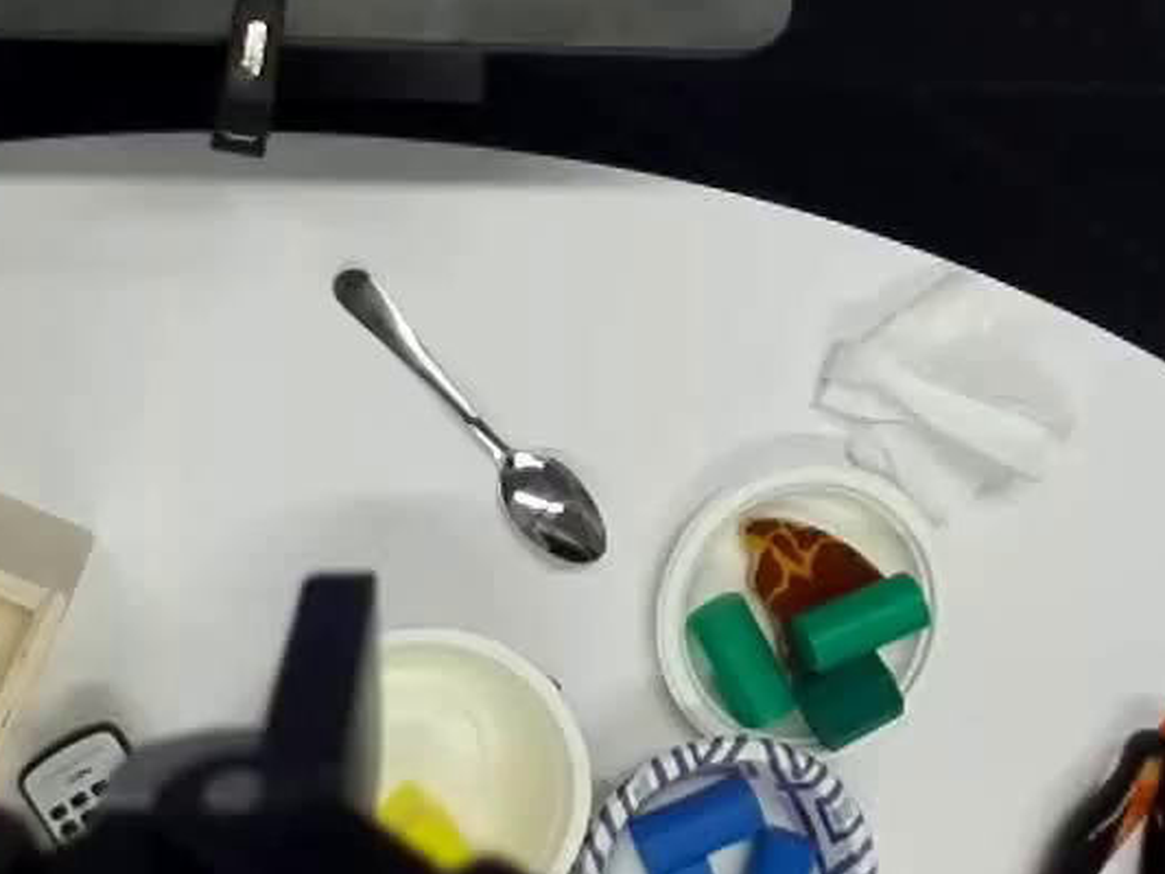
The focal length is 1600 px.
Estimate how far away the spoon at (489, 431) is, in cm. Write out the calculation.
Physical size ≈ 17.5 cm
Endpoints: (367, 274), (591, 562)
Size in pixels = √((591 - 367)² + (562 - 274)²) = 365 px
Depth = focal length × physical size / size in pixels = 1600 × 17.5 / 365 = 76.7 cm
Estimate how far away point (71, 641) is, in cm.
73.1
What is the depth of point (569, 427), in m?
0.769
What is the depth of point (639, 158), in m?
1.549
